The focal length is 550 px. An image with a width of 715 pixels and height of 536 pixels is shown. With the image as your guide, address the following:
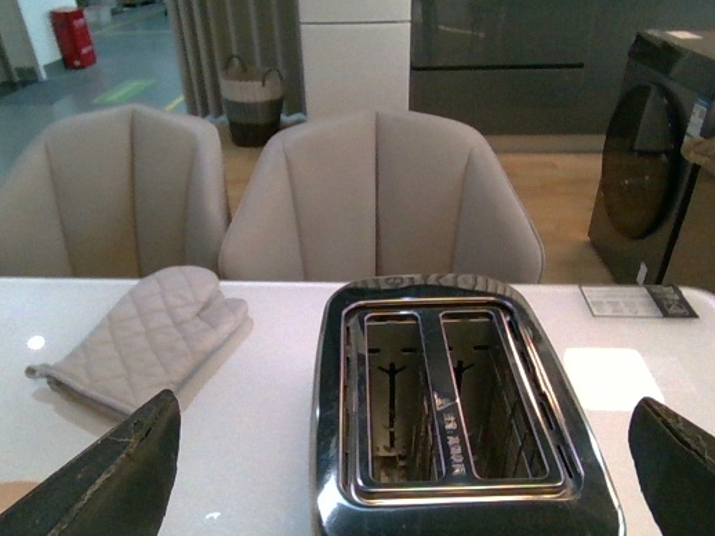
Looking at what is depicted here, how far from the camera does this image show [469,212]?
904mm

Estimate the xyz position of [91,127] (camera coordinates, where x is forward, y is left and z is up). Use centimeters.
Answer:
(98.7, 47.4, 25.0)

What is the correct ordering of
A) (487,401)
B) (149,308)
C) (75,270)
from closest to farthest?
(487,401), (149,308), (75,270)

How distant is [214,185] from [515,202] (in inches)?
19.48

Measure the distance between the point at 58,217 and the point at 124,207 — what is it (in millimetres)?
125

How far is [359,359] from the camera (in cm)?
36.1

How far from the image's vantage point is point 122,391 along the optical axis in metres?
0.555

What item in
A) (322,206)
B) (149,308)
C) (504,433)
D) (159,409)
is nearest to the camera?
(159,409)

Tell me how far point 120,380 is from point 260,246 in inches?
13.72

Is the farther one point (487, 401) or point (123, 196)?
point (123, 196)

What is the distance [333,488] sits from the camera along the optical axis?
268 mm

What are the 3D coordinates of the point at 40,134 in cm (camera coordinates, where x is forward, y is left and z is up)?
(99.4, 57.0, 24.0)

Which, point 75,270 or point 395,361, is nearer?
point 395,361

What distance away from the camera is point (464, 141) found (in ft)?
2.975

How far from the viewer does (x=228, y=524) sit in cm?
46.6

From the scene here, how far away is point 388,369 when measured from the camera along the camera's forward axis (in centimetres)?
41.1

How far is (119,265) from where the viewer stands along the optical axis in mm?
1050

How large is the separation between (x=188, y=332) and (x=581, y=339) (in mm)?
479

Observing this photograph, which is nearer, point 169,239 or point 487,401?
point 487,401

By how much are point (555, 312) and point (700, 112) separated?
1.264 m

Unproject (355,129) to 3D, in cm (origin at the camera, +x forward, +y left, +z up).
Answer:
(93.2, 0.3, 23.2)

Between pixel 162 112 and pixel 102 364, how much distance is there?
554 millimetres

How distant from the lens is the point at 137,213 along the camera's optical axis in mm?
1015
